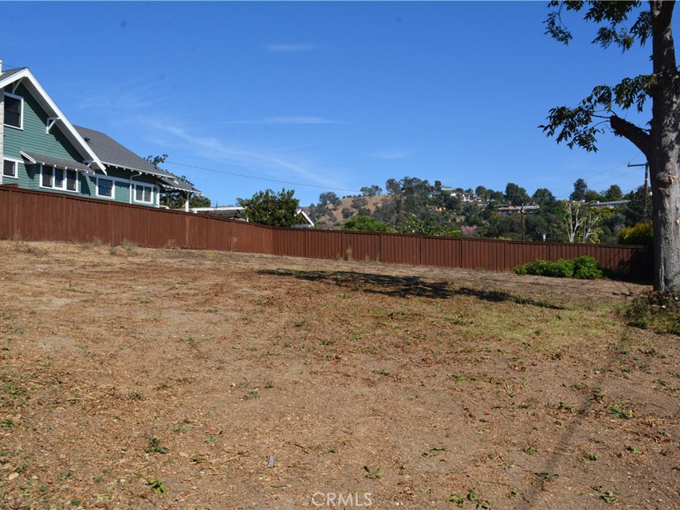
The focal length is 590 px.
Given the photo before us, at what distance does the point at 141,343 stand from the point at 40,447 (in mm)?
3291

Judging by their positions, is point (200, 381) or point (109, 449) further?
point (200, 381)

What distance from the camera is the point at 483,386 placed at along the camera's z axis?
294 inches

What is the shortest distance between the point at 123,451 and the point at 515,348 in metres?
6.36

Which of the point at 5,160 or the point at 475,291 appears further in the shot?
the point at 5,160

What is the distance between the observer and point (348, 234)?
32.4 meters

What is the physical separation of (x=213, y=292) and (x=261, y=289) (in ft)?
3.90

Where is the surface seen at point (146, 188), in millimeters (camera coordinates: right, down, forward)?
(-11106, -3838, 33870)

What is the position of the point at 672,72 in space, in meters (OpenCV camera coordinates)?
(7.38, -4.06, 12.90)

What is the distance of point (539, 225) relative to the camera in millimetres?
77890

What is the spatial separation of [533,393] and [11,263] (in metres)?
11.8

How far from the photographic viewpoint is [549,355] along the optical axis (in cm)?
903

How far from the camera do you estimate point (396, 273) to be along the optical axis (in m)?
21.8

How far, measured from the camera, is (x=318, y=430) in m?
5.87

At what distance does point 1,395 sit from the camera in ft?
18.6

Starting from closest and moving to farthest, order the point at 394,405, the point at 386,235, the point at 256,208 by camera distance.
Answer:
the point at 394,405, the point at 386,235, the point at 256,208

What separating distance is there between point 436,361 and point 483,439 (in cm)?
260

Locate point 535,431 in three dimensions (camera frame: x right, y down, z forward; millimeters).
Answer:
(2049, 1848, 6115)

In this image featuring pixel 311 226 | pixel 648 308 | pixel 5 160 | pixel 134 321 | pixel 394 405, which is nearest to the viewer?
pixel 394 405

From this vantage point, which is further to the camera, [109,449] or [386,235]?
[386,235]

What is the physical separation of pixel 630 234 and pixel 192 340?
2651 centimetres

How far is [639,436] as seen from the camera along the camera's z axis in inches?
237

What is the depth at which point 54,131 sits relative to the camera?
27.6 m
